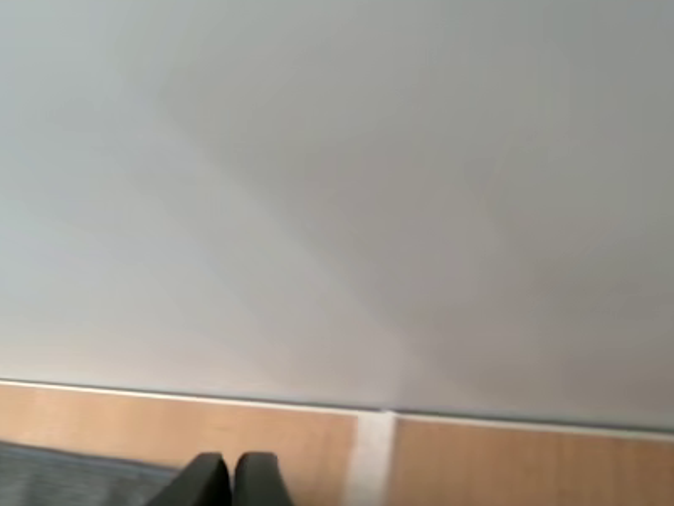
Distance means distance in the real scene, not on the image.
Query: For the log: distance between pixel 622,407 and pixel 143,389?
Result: 15.3cm.
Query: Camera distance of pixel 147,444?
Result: 21.5cm.
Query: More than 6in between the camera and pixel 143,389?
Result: Yep.
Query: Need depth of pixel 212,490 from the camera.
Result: 9.6cm.
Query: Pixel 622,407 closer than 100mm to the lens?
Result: Nope.
